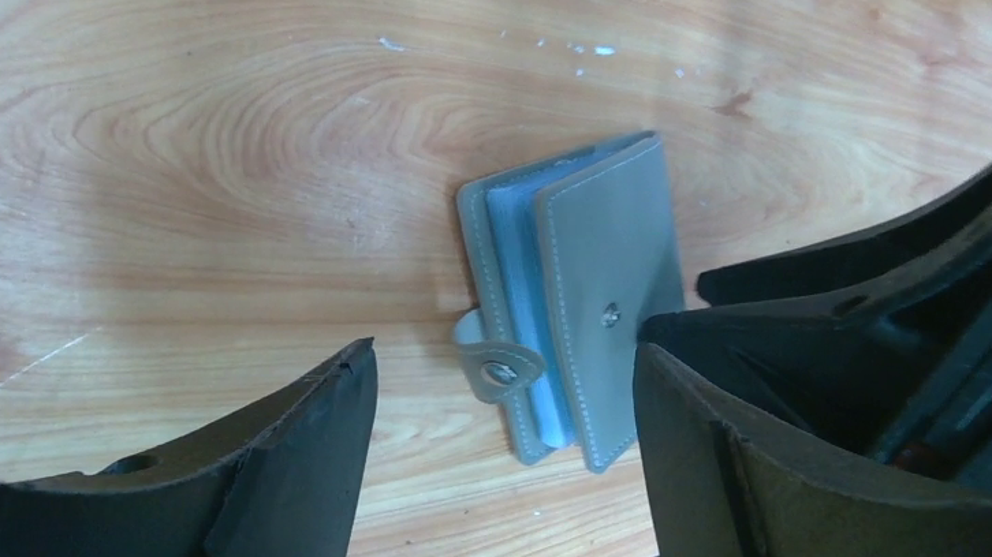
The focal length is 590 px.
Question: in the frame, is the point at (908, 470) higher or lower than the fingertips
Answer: Lower

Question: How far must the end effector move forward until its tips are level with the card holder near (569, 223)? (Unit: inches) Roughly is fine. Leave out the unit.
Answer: 2

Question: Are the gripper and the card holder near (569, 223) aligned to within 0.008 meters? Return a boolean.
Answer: False

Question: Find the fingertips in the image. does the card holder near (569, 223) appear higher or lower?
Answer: Higher

